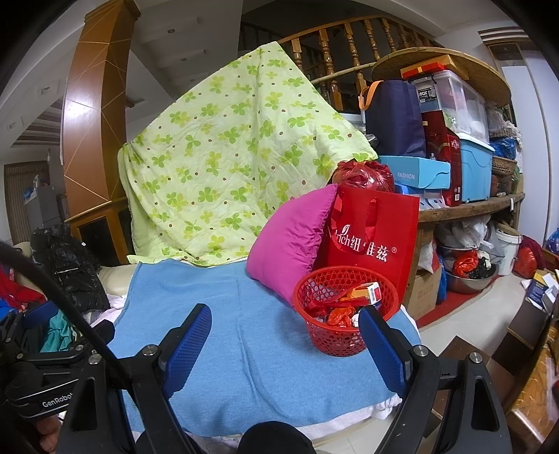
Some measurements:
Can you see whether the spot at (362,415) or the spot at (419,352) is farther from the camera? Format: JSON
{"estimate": "spot at (362,415)"}
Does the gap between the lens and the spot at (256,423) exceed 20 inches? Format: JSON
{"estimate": false}
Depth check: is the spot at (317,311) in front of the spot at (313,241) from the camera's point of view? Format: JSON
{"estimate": true}
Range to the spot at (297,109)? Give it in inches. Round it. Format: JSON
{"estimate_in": 36}
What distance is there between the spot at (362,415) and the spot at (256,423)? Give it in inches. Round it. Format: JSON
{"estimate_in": 9}
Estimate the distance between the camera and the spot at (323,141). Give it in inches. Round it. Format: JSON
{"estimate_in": 31}
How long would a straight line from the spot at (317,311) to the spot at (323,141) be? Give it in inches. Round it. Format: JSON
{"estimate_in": 27}
